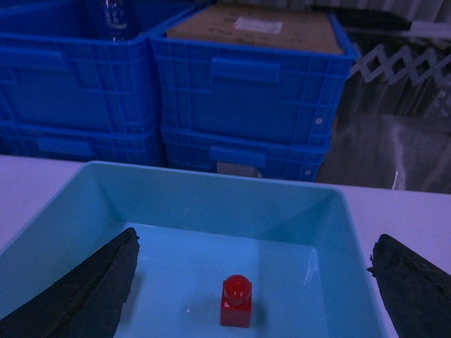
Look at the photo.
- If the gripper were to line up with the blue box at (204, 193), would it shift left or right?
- Left
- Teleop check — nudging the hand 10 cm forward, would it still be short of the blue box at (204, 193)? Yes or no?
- Yes
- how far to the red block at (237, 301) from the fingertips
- 19.7 cm
